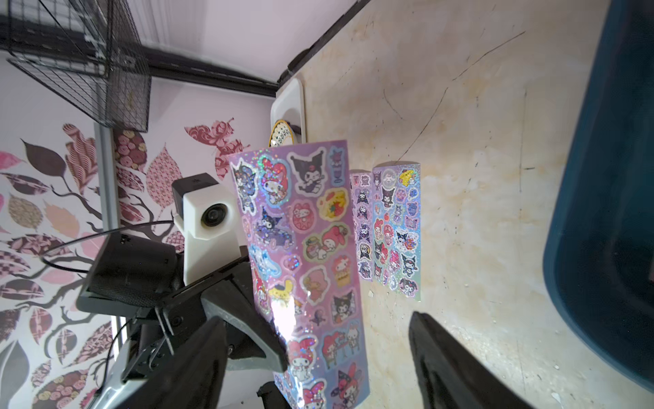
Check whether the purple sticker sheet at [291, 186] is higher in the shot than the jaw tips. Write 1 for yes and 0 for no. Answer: 1
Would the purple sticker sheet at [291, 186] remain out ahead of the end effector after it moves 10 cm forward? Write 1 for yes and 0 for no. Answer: 0
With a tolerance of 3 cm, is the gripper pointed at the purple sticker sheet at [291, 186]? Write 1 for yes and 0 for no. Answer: 0
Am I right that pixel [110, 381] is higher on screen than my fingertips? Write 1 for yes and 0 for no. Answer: 0
